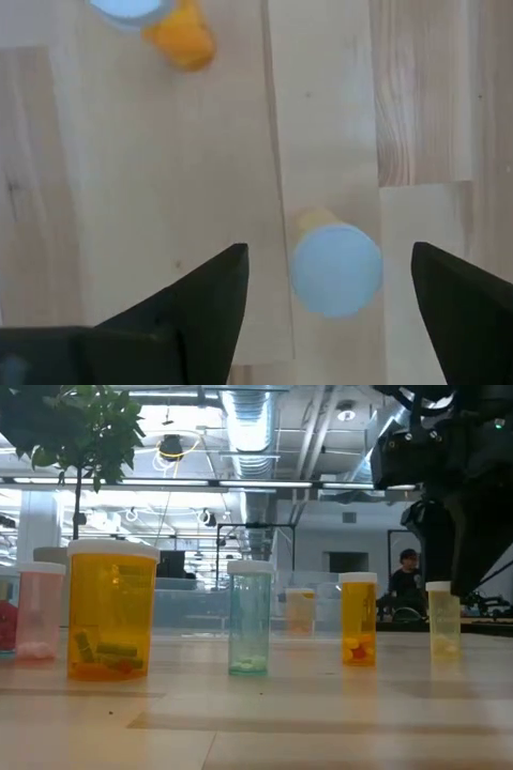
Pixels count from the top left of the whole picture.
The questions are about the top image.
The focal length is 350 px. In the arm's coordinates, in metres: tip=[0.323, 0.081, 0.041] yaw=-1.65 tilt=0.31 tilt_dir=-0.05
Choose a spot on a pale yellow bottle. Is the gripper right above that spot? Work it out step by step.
Pale yellow bottle: pixel (335, 266)
Where the gripper would land: (324, 253)
Error right in the picture ≈ 0.002 m
Error up in the picture ≈ -0.001 m
Picture right, in the arm's axes = (cos(yaw), sin(yaw)) = (cos(-1.65), sin(-1.65)) = (-0.079, -0.997)
Picture up, in the arm's axes = (-sin(yaw), cos(yaw)) = (0.997, -0.079)
Move = error right * picture right + error up * picture up = 0.002 * (-0.079, -0.997) + (-0.001) * (0.997, -0.079) = (-0.001, -0.002) m
Target = tip + move = (0.323, 0.081) + (-0.001, -0.002) = (0.322, 0.079) m
Distance to move = sqrt((-0.001)^2 + (-0.002)^2) = 0.002 m
Lined up (within 0.02 m)? 0.002 < 0.02, so yes
